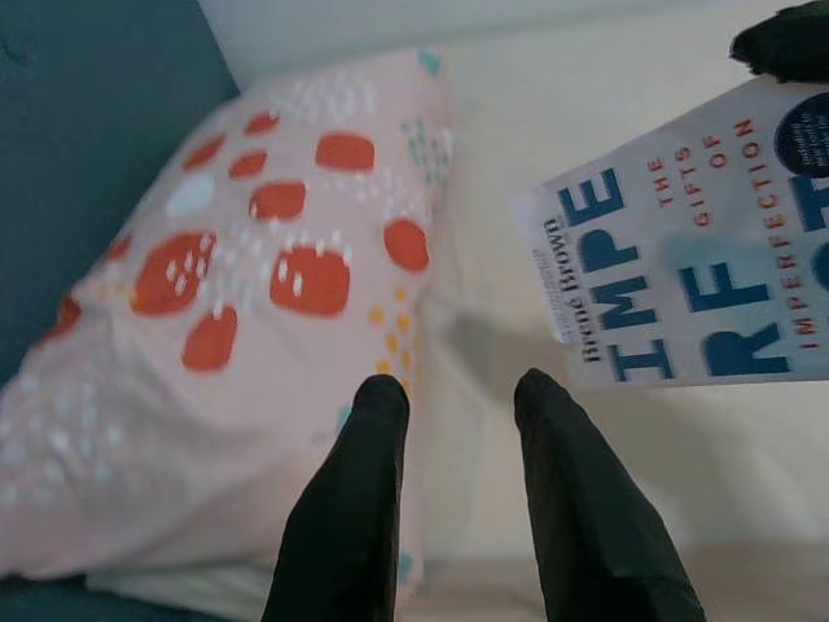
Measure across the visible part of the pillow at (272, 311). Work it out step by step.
Physical size ≈ 63.4 cm
Opposite edges: (72, 572), (445, 87)
Size in the image = √((445 - 72)² + (572 - 87)²) = 612 px
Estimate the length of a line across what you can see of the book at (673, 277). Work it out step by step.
Physical size ≈ 15.7 cm
Opposite edges: (669, 123), (676, 383)
Size in the image = √((676 - 669)² + (383 - 123)²) = 260 px
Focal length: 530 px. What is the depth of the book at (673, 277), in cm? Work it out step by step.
Distance = focal length × physical size / size in the image = 530 × 15.7 / 260 = 32.0 cm
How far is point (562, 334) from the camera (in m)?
0.399
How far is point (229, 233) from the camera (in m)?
0.450
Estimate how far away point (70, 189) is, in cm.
55.3
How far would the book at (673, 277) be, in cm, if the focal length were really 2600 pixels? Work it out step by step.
Distance = focal length × physical size / size in the image = 2600 × 15.7 / 260 = 157.0 cm
